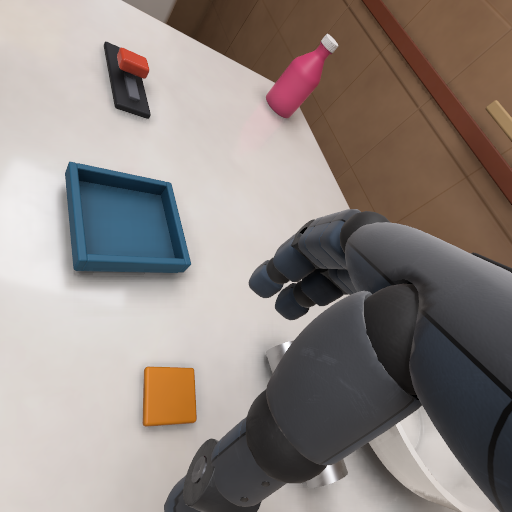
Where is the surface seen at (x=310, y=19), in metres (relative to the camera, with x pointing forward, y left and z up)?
(1.558, -0.248, 1.078)

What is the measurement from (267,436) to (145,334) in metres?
0.279

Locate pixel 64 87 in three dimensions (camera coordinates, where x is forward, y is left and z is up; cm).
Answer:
(43.4, 24.3, 21.4)

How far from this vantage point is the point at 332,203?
28.91 inches

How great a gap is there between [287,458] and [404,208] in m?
1.235

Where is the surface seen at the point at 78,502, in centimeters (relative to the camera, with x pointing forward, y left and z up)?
(24.2, 12.6, -17.5)

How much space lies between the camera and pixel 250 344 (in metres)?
0.406

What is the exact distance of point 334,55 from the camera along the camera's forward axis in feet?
4.740

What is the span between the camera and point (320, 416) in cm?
7.2

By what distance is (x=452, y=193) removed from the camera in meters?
1.071

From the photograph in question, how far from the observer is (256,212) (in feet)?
1.801

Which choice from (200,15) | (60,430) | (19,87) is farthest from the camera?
(200,15)

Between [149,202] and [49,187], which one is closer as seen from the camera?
[49,187]

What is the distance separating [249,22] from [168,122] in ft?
5.756

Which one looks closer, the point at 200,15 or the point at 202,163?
the point at 202,163

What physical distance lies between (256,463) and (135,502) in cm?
24.3

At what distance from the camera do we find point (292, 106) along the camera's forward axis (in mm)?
777

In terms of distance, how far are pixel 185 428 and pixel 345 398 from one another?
0.287 m

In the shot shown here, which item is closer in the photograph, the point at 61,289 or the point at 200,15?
the point at 61,289

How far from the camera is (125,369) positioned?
0.306m

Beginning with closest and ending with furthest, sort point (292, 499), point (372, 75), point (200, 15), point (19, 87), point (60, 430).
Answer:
point (60, 430) < point (292, 499) < point (19, 87) < point (372, 75) < point (200, 15)

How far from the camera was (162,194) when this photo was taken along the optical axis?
421 millimetres

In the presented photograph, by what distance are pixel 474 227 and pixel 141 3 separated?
1.143 metres
